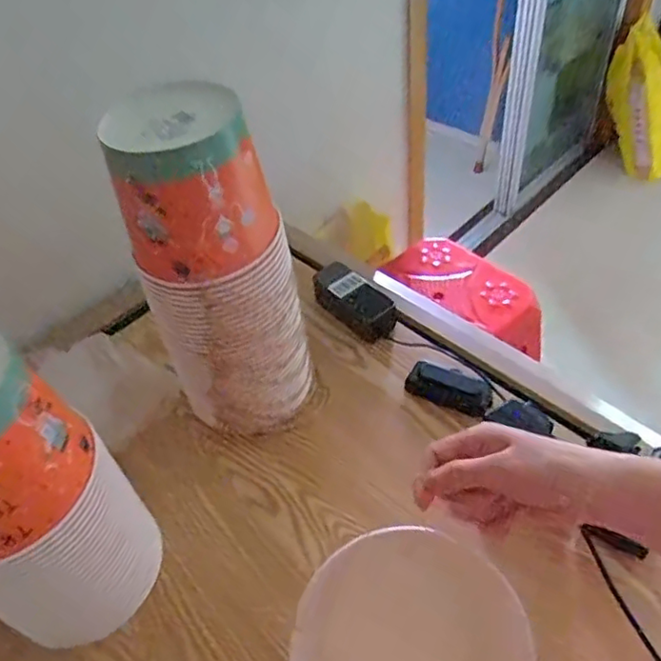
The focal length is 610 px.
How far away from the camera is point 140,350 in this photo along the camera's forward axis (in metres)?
0.822

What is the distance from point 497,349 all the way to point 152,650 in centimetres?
54.9

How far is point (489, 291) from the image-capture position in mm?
1164

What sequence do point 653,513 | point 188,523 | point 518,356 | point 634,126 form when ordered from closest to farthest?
1. point 653,513
2. point 188,523
3. point 518,356
4. point 634,126

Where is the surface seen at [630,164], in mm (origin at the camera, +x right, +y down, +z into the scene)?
(1187, -656, 2406)

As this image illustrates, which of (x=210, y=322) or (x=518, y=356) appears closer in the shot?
(x=210, y=322)

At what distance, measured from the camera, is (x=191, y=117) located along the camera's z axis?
0.554 metres

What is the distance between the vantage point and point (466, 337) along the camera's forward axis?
2.790ft

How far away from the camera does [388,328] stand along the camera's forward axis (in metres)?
0.845

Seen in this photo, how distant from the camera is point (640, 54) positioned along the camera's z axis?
208.7 centimetres

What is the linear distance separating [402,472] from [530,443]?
0.329m

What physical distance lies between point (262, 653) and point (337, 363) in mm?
368

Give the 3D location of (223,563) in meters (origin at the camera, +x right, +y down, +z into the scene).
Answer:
(-0.114, 0.247, 0.647)

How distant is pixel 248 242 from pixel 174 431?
31.1 cm

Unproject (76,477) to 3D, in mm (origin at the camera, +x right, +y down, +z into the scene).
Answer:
(-209, 121, 503)

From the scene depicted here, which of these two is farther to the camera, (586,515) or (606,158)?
(606,158)

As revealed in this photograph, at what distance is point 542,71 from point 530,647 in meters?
1.904

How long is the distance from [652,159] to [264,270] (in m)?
2.283

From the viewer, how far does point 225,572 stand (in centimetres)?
63.9

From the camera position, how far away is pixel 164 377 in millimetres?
809

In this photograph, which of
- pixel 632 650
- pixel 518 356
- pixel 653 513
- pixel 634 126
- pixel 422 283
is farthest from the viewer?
pixel 634 126

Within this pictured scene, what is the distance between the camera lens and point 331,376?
81.2 cm

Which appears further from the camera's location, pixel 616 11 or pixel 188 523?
pixel 616 11
